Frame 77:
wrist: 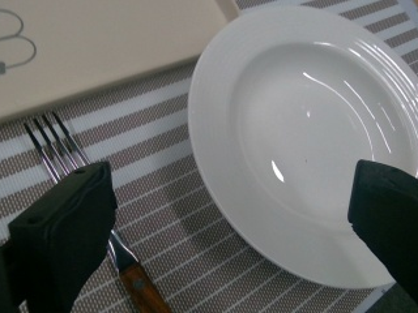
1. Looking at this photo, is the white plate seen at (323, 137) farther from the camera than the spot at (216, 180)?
Yes.
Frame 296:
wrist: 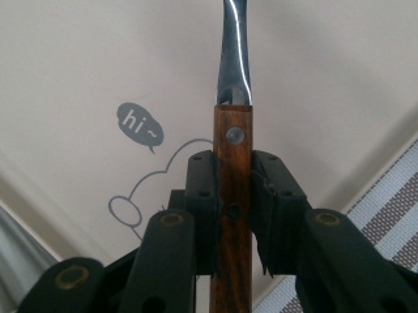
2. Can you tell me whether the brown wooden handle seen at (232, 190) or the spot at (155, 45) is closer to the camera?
The brown wooden handle seen at (232, 190).
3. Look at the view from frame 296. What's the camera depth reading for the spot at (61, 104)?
169 mm.
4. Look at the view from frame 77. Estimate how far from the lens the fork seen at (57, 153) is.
181 mm.
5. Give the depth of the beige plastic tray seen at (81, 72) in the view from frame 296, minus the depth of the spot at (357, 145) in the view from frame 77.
-65 mm.
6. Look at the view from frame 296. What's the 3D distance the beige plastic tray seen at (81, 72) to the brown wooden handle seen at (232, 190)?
128 mm.
